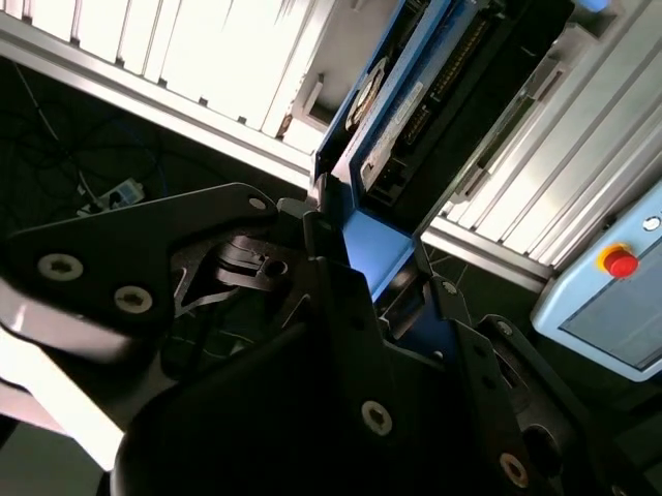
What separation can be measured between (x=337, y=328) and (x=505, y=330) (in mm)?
64

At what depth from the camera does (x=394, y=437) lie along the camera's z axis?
6.4cm

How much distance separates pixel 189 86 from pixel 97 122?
3.398 ft

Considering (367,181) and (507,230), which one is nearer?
(367,181)

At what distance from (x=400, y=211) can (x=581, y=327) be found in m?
0.483

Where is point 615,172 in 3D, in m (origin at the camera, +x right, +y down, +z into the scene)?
(0.308, -0.080, 0.435)

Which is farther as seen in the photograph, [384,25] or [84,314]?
[384,25]

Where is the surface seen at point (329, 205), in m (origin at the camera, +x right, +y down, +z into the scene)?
(0.000, -0.014, 0.138)

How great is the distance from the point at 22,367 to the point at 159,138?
4.337ft

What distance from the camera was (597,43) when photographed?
33.3 cm

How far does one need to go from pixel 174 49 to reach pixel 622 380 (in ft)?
7.204

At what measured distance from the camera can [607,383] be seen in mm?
1823

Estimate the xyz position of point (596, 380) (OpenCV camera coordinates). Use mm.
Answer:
(1191, 603, 1807)

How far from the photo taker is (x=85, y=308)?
0.062m

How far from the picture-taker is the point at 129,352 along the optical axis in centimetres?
6.5

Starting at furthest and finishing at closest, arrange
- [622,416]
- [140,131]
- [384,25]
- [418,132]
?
1. [622,416]
2. [140,131]
3. [384,25]
4. [418,132]

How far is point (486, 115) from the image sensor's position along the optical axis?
4.64 inches

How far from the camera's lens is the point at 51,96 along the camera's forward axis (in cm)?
118.3

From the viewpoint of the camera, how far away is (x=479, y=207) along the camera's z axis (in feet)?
1.491

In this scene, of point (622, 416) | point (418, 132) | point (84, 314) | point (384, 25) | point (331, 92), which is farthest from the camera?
point (622, 416)

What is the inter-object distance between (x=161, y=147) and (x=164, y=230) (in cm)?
131.1

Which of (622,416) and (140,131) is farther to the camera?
(622,416)

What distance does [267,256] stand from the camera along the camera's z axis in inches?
4.31
